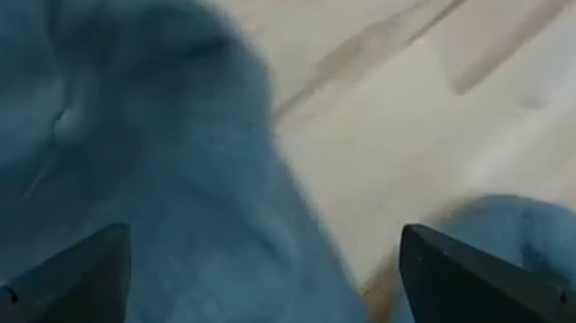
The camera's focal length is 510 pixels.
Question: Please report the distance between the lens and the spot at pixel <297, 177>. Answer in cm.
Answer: Approx. 27.8 centimeters

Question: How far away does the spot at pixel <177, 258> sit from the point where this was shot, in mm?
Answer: Approx. 210 millimeters

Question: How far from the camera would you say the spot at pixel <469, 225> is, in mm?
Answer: Approx. 300 millimeters

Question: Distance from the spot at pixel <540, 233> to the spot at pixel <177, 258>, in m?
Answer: Approx. 0.204 meters

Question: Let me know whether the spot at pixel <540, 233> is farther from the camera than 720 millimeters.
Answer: No

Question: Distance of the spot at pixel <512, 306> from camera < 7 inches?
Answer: Yes

